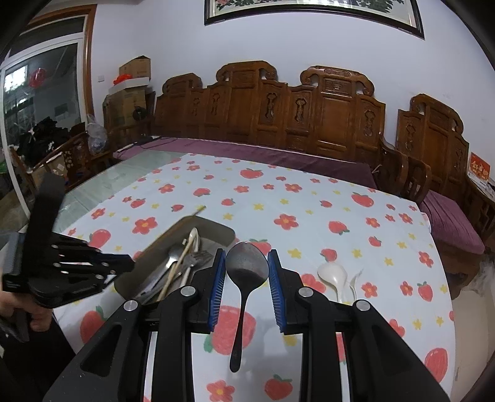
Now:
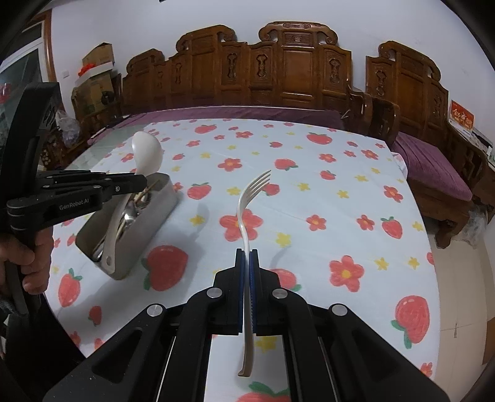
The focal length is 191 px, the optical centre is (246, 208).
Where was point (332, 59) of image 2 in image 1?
[367, 110]
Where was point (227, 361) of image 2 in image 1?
out of view
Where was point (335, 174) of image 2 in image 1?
[380, 241]
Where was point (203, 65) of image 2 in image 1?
[241, 100]
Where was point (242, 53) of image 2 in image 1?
[282, 94]
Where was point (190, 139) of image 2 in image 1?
[238, 183]
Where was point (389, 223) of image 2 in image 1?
[423, 287]
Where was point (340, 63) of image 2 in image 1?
[375, 116]
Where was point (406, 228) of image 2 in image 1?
[435, 291]
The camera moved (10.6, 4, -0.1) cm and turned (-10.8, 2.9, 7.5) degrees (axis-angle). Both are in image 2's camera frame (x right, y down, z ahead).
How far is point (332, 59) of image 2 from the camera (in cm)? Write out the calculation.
Same point in image 1: (367, 110)
Lens distortion: too large to triangulate
Depth ≈ 83.6 cm
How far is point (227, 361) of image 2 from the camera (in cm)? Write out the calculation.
Same point in image 1: out of view, so can't triangulate
Depth ≈ 16.4 cm
